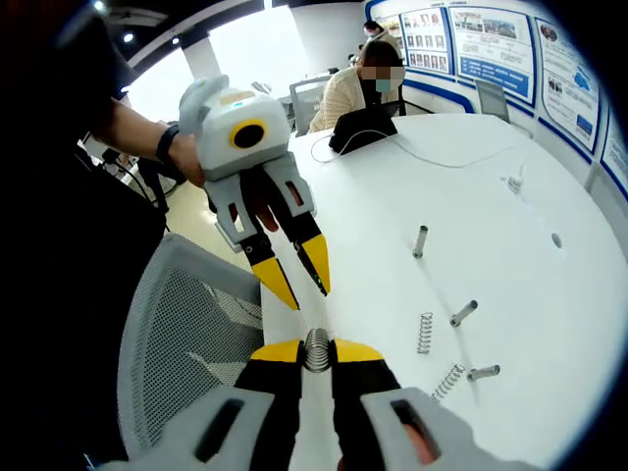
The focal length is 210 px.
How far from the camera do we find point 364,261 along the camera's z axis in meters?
0.30

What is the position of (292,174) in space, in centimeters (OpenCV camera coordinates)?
(-2.2, -6.0, 17.1)

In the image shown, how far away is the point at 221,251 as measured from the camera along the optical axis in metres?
1.52

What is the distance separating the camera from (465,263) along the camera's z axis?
253 mm

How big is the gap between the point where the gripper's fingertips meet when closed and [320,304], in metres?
0.15

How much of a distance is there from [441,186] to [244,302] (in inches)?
16.99

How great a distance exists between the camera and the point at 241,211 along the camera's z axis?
0.512ft

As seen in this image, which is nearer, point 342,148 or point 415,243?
point 415,243

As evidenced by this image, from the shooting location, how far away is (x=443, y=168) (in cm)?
40.1

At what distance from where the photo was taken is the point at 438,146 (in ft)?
1.53

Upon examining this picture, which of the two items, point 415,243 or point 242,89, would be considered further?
point 415,243

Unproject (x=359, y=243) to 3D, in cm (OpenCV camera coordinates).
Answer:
(6.5, 0.1, 32.2)

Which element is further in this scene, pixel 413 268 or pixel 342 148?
pixel 342 148

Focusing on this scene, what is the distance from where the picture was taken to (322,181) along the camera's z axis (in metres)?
0.45

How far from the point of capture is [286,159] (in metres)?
0.17

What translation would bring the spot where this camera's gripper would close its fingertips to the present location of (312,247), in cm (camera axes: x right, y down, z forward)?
(-0.8, -5.8, 3.6)

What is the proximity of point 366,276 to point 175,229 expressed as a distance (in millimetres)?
2375

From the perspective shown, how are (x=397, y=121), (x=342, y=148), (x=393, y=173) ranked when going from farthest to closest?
(x=397, y=121)
(x=342, y=148)
(x=393, y=173)

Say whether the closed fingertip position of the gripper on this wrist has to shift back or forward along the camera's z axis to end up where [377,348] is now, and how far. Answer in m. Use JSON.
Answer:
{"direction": "forward", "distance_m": 0.092}

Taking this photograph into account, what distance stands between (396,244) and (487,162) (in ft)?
1.36

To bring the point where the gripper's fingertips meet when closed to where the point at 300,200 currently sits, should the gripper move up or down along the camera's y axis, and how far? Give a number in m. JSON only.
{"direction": "up", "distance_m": 0.097}

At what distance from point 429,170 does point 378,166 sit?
0.12 m

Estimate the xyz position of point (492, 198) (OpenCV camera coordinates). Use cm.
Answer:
(36.6, -9.4, 31.3)

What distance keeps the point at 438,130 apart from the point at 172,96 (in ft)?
12.57

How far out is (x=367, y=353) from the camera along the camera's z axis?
0.275ft

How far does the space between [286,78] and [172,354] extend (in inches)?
163.97

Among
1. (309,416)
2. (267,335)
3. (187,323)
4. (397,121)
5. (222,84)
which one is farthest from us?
(397,121)
